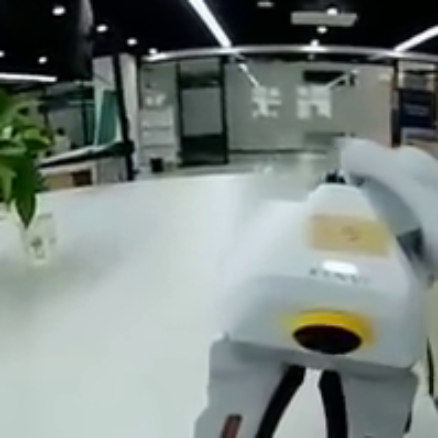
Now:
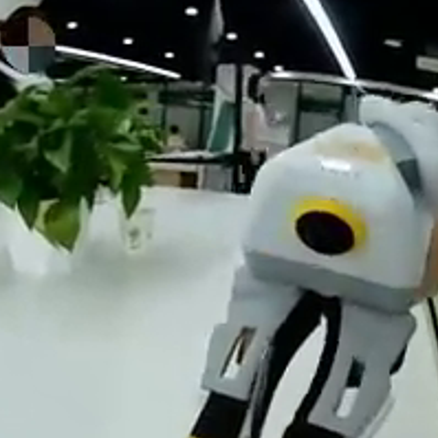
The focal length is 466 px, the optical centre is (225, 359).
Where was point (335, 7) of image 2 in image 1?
out of view
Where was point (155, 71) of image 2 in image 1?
[31, 79]
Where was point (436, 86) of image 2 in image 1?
[314, 39]
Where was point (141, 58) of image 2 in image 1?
[16, 68]
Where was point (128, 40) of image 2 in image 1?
[0, 53]
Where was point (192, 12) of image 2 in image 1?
[60, 11]
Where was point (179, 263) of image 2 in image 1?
[89, 263]
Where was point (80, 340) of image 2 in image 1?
[2, 371]
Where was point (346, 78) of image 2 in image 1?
[222, 47]
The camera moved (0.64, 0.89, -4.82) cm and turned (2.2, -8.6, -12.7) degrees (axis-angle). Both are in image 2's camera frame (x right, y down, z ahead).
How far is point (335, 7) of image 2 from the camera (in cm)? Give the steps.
In image 1: out of view, so can't triangulate
Depth ≈ 364.0 cm
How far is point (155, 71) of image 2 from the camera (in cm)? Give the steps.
In image 1: (31, 79)
Lens distortion: too large to triangulate
Depth ≈ 461.5 cm
